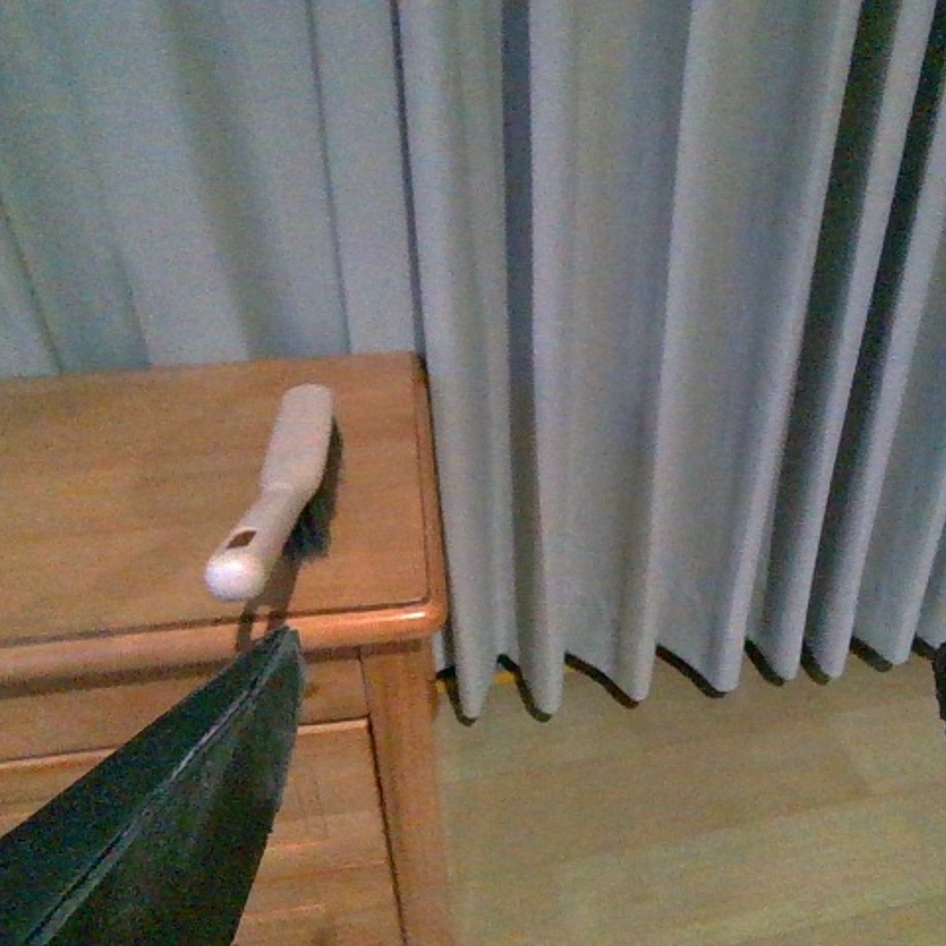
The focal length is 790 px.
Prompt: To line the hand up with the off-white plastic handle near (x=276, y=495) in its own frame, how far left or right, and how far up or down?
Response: 16.2 centimeters to the left / 15.6 centimeters down

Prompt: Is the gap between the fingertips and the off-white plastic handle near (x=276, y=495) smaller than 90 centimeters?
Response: yes

